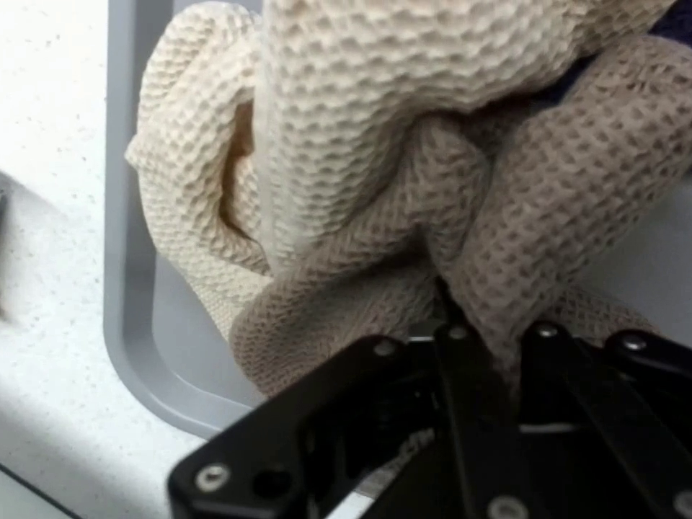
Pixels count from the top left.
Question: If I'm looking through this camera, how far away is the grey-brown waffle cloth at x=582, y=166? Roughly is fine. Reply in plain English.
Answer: It's 4 inches away.

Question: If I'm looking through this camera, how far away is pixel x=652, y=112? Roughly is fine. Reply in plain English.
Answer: It's 4 inches away.

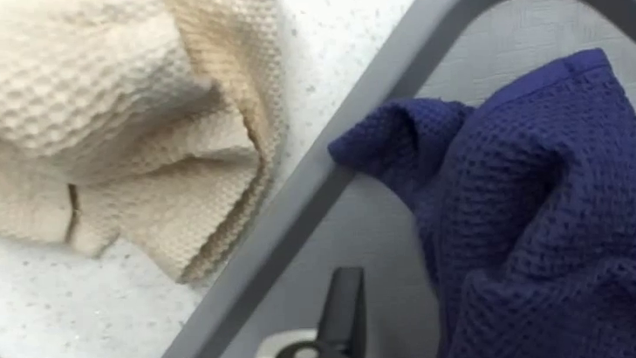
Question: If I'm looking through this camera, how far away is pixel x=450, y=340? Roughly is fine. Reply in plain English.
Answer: It's 8 inches away.

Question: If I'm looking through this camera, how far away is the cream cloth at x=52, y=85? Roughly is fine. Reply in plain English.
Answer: It's 8 inches away.

